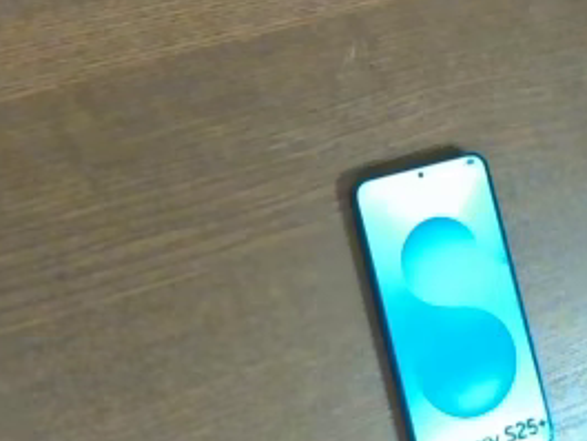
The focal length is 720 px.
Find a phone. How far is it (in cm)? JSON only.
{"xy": [428, 207], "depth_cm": 37.2}
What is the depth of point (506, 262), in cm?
37.7
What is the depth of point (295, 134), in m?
0.37
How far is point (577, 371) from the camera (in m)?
0.39
